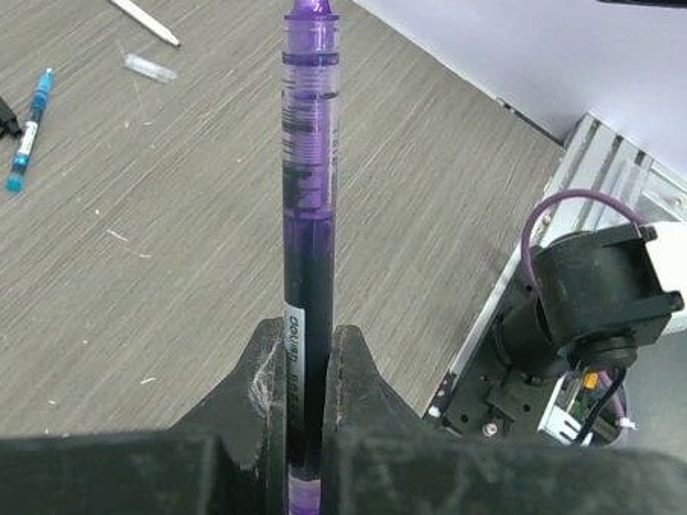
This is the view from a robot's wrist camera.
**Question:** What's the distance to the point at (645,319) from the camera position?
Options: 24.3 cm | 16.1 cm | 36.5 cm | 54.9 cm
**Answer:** 36.5 cm

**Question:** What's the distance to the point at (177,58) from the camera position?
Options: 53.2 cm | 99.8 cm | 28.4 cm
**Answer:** 53.2 cm

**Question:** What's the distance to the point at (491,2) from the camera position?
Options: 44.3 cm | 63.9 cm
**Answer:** 63.9 cm

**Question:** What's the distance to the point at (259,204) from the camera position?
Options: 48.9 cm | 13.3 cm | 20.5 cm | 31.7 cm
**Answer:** 48.9 cm

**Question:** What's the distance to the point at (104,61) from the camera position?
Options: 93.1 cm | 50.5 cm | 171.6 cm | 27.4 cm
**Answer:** 50.5 cm

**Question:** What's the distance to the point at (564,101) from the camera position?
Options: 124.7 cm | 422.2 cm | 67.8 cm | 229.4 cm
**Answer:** 67.8 cm

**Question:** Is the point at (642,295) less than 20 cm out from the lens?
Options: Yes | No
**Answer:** No

